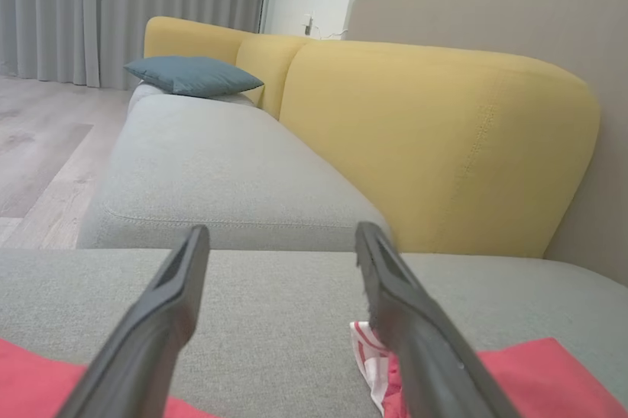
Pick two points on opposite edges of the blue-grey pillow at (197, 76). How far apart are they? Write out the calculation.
Real size ≈ 56.9 cm
Endpoints: (133, 74), (257, 78)
Size in the image = √((257 - 133)² + (78 - 74)²) = 124 px
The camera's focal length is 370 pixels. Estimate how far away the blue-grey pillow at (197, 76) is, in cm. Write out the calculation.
Depth = focal length × real size / size in the image = 370 × 56.9 / 124 = 169.8 cm
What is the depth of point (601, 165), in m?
0.705
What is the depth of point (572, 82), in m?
0.643
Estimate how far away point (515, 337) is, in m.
0.366
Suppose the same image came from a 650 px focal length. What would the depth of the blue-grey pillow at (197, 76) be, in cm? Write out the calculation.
Depth = focal length × real size / size in the image = 650 × 56.9 / 124 = 298.3 cm
